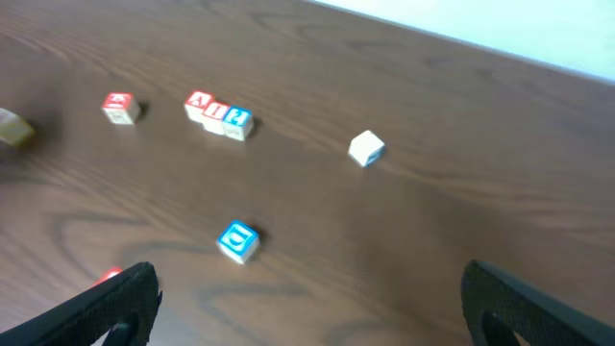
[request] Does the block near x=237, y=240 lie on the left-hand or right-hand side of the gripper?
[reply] left
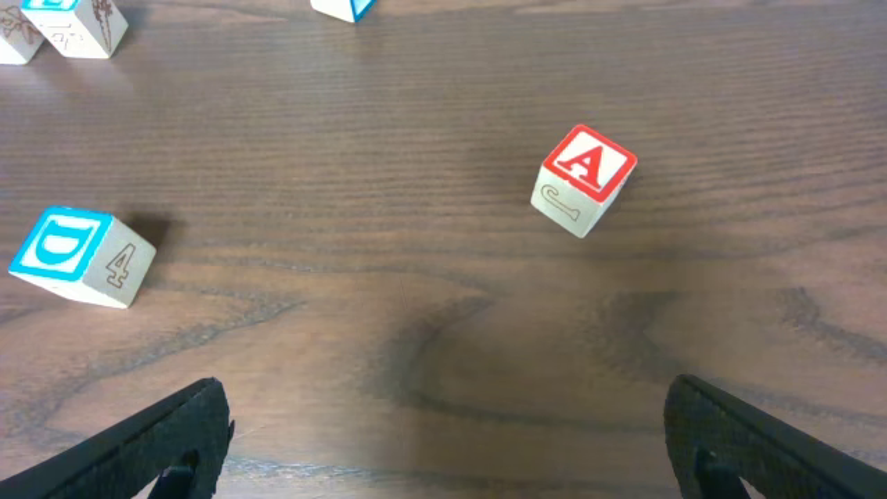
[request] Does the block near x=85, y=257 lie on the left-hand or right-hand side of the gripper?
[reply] left
